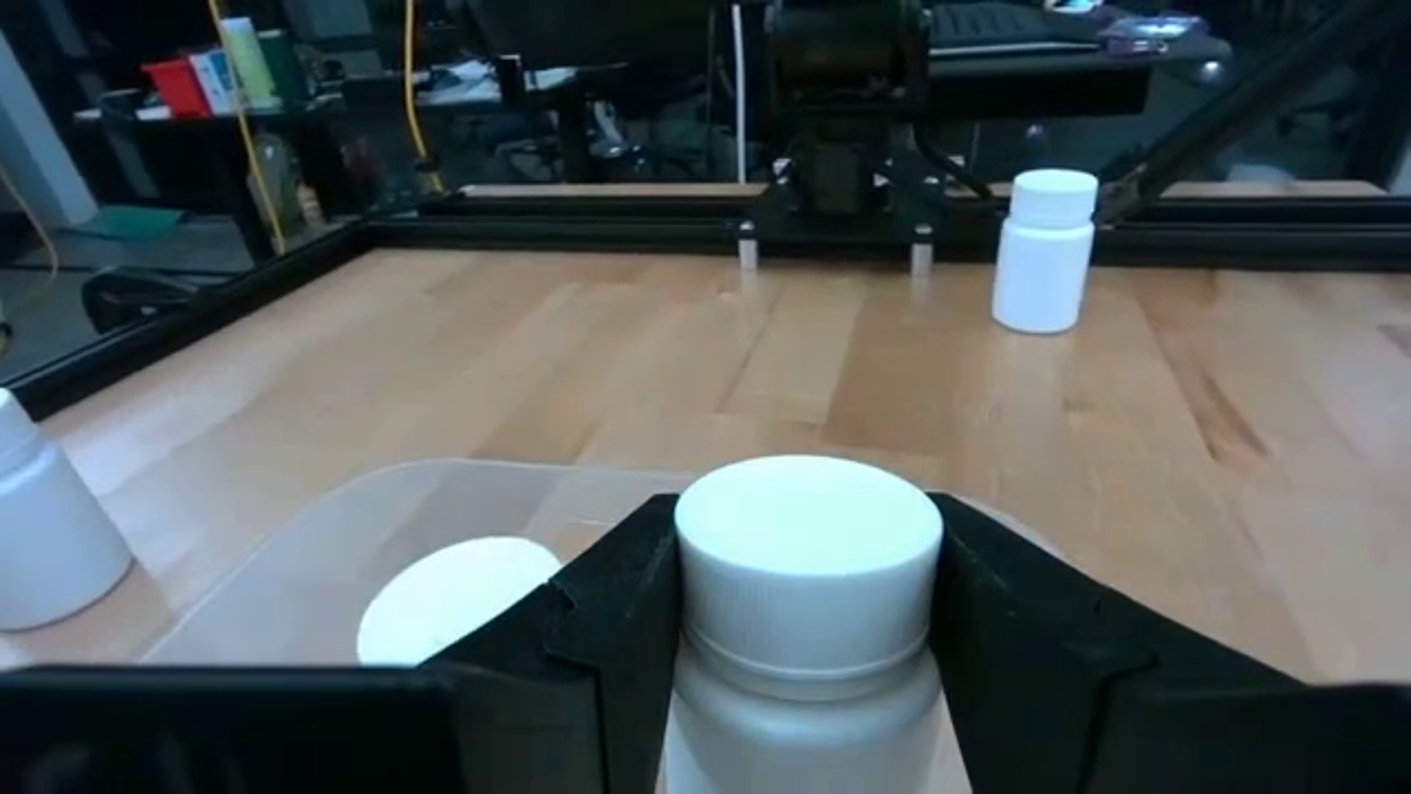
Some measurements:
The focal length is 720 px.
The span of the cap at (805, 530) from edge to edge is 3 cm.
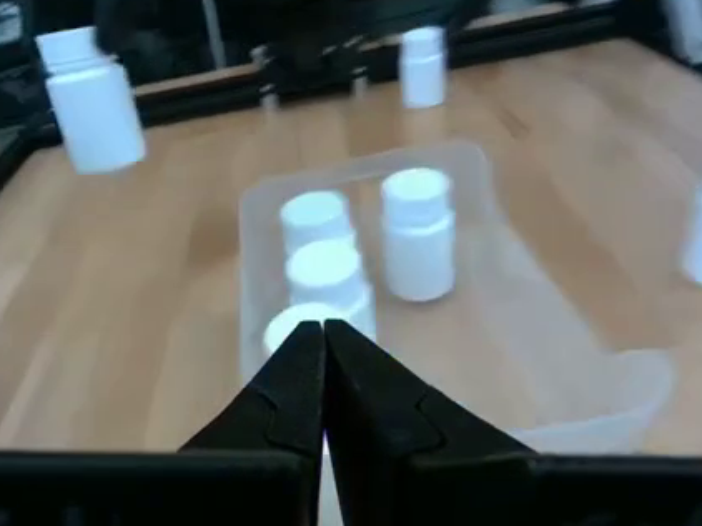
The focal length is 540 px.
The span of the bottle at (90, 92) from edge to edge is 4 cm.
